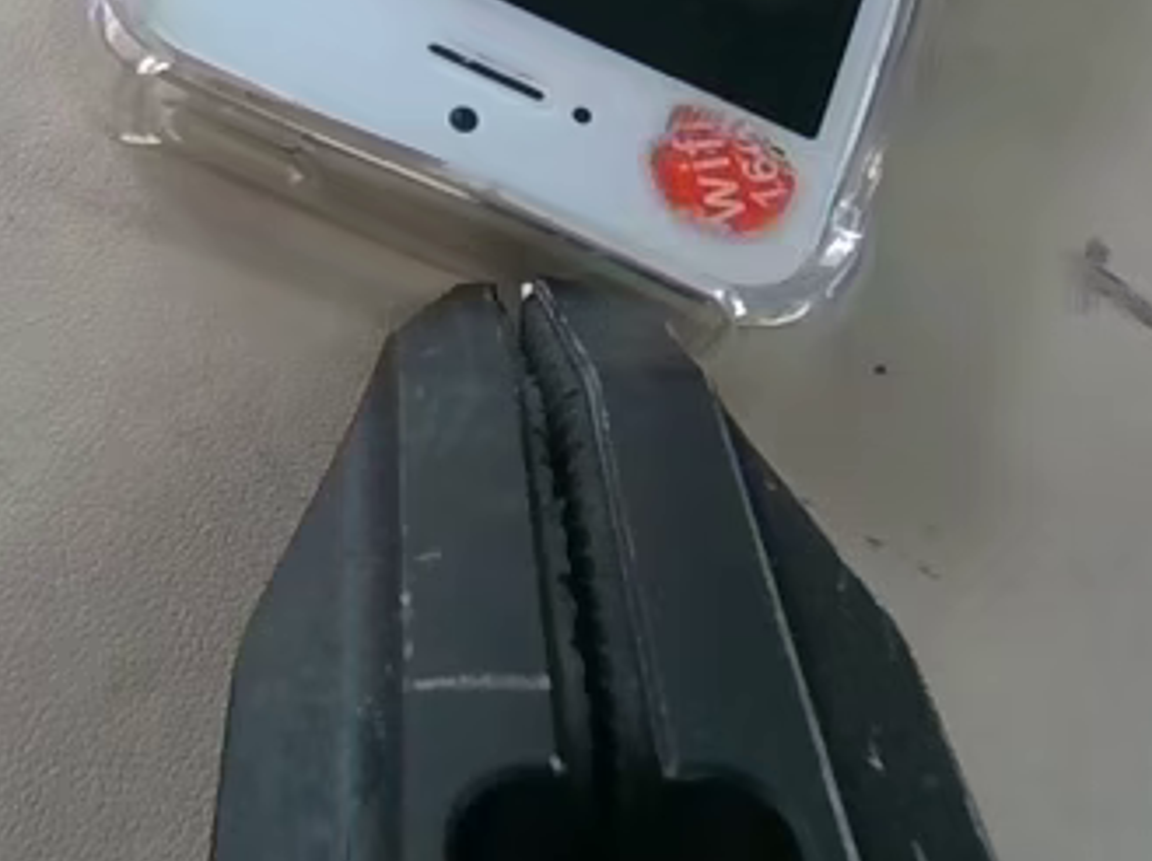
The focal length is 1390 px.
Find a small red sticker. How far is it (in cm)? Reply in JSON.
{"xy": [723, 173], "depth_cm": 10.4}
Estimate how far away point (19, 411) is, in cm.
9.5
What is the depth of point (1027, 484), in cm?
10.6
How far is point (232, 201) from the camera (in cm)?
10.7
